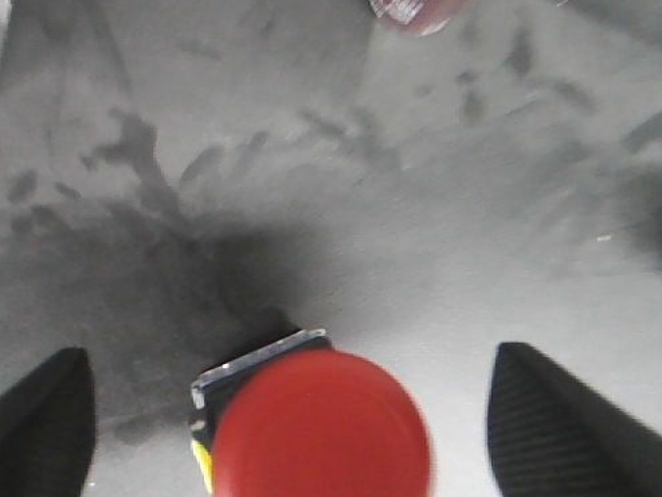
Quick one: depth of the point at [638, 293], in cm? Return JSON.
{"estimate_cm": 21.8}

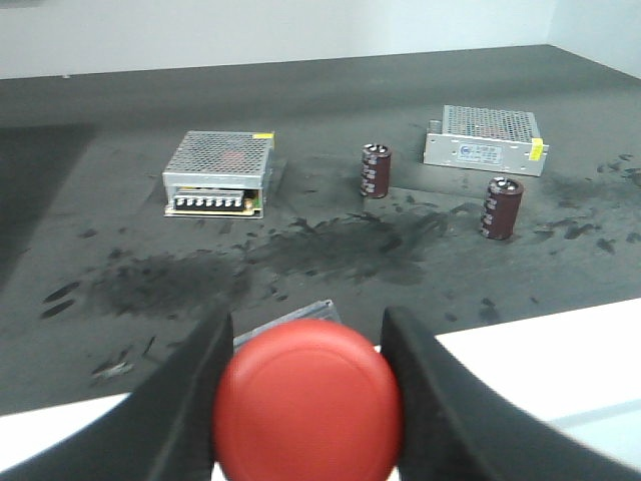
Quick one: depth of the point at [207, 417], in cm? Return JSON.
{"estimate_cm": 8.8}

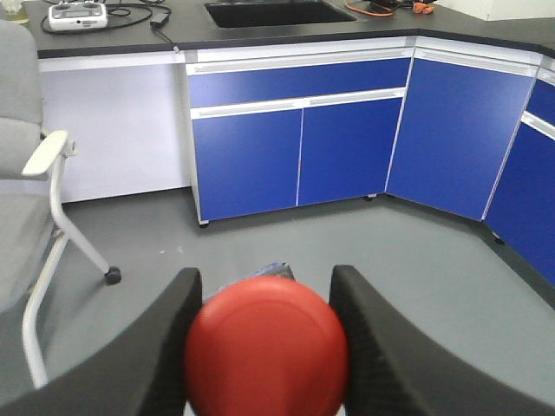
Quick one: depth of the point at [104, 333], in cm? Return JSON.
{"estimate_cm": 130.7}

